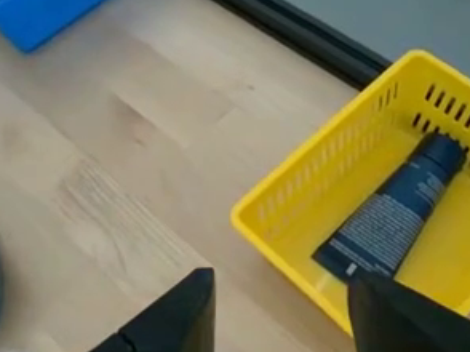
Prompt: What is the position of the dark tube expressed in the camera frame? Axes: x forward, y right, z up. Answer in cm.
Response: 29.3, 8.8, -1.0

